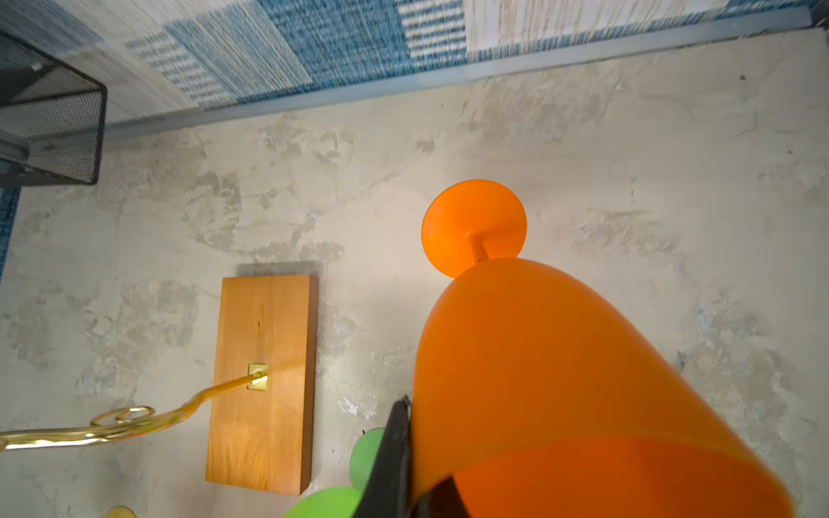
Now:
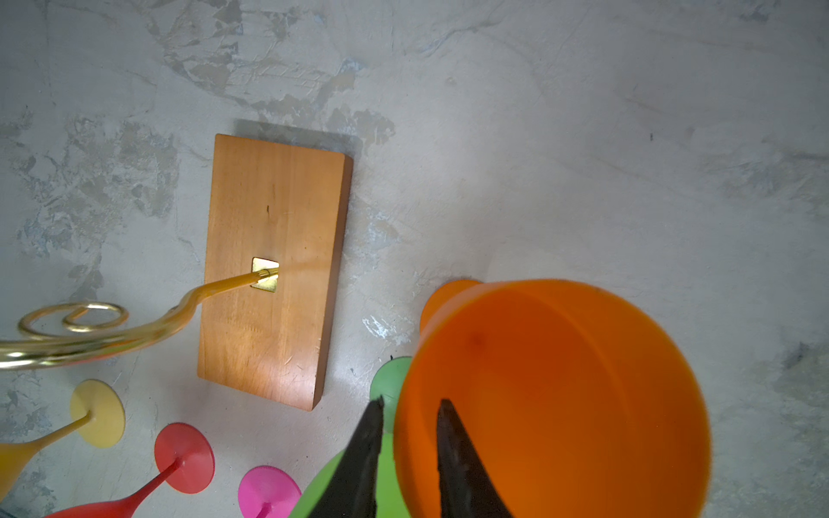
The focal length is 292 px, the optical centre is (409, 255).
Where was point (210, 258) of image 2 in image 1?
[218, 371]
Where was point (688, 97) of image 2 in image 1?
[530, 193]
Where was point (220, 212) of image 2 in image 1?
[225, 333]
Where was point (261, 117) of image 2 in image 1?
[254, 260]
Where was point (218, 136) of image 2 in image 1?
[224, 279]
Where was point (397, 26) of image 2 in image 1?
[338, 187]
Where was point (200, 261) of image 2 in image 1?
[211, 375]
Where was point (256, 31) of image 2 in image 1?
[250, 206]
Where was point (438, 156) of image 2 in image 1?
[375, 263]
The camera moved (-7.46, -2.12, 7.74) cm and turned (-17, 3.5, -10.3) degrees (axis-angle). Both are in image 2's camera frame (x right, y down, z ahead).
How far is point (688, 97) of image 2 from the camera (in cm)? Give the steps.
Match in image 1: (530, 193)
Lens distortion: small, but non-square pixels can throw off triangulation
Estimated depth ≈ 20.9 cm
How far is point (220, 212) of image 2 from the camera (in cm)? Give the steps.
Match in image 1: (225, 333)
Lens distortion: small
With the camera's turn undone = (225, 333) rotated by (17, -3.5, 10.3) degrees = (199, 210)
Parallax in x = 199 - 220 = -21 px
Pixels from centre = 199 - 409 = -210 px
Depth = (focal length * move right - pixels from centre * move ahead) / parallax = (292 * (-7.46) - (-210) * 7.74) / (-21) = (-2178.32 - (-1625.4)) / (-21) = -552.92 / (-21) = 26.3 cm
